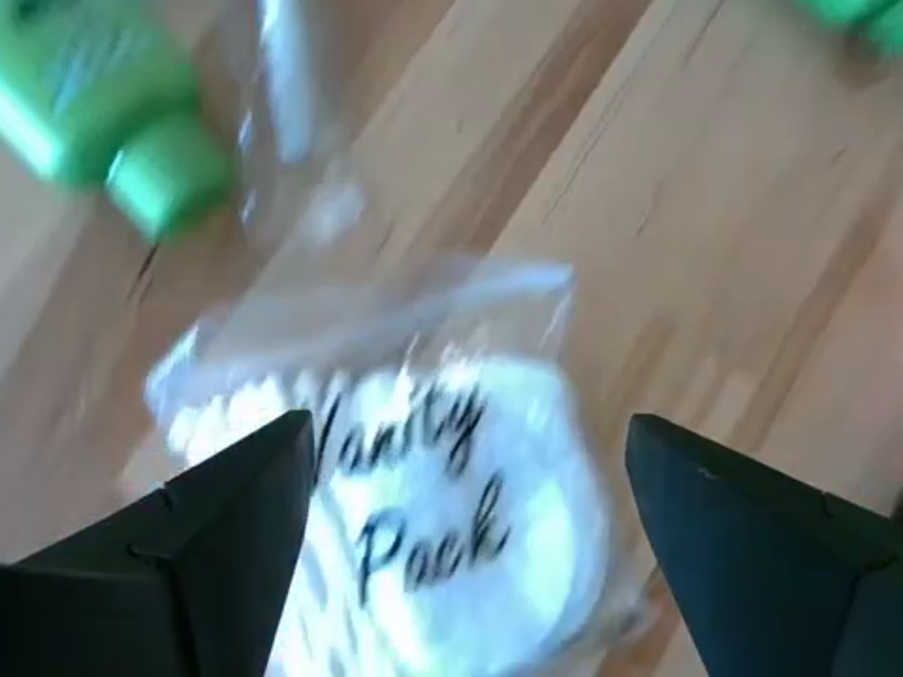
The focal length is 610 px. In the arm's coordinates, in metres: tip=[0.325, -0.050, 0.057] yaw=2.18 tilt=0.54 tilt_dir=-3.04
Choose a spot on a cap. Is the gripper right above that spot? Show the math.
Cap: at (170, 175)
Spot straight below the gripper: (436, 444)
Gap right in the picture ≈ -0.056 m
Gap up in the picture ≈ 0.055 m
Picture right, in the arm's axes = (cos(yaw), sin(yaw)) = (cos(2.18), sin(2.18)) = (-0.572, 0.820)
Picture up, in the arm's axes = (-sin(yaw), cos(yaw)) = (-0.820, -0.572)
Move = gap right * picture right + gap up * picture up = -0.056 * (-0.572, 0.820) + 0.055 * (-0.820, -0.572) = (-0.013, -0.077) m
Target = tip + move = (0.325, -0.050) + (-0.013, -0.077) = (0.312, -0.127) m
Distance to move = sqrt((-0.013)^2 + (-0.077)^2) = 0.078 m
Lined up (within 0.02 m)? 0.078 >= 0.02, so no
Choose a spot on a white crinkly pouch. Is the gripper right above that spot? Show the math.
White crinkly pouch: at (458, 580)
Spot straight below the gripper: (436, 444)
Gap right in the picture ≈ 0.004 m
Gap up in the picture ≈ -0.029 m
Picture right, in the arm's axes = (cos(yaw), sin(yaw)) = (cos(2.18), sin(2.18)) = (-0.572, 0.820)
Picture up, in the arm's axes = (-sin(yaw), cos(yaw)) = (-0.820, -0.572)
Move = gap right * picture right + gap up * picture up = 0.004 * (-0.572, 0.820) + (-0.029) * (-0.820, -0.572) = (0.021, 0.020) m
Target = tip + move = (0.325, -0.050) + (0.021, 0.020) = (0.346, -0.030) m
Distance to move = sqrt(0.021^2 + 0.020^2) = 0.029 m
Lined up (within 0.02 m)? 0.029 >= 0.02, so no
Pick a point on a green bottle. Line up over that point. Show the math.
Green bottle: at (74, 72)
Spot straight below the gripper: (436, 444)
Gap right in the picture ≈ -0.072 m
Gap up in the picture ≈ 0.071 m
Picture right, in the arm's axes = (cos(yaw), sin(yaw)) = (cos(2.18), sin(2.18)) = (-0.572, 0.820)
Picture up, in the arm's axes = (-sin(yaw), cos(yaw)) = (-0.820, -0.572)
Move = gap right * picture right + gap up * picture up = -0.072 * (-0.572, 0.820) + 0.071 * (-0.820, -0.572) = (-0.017, -0.100) m
Target = tip + move = (0.325, -0.050) + (-0.017, -0.100) = (0.308, -0.150) m
Distance to move = sqrt((-0.017)^2 + (-0.100)^2) = 0.101 m
Already lined up (within 0.02 m)? 0.101 >= 0.02, so no
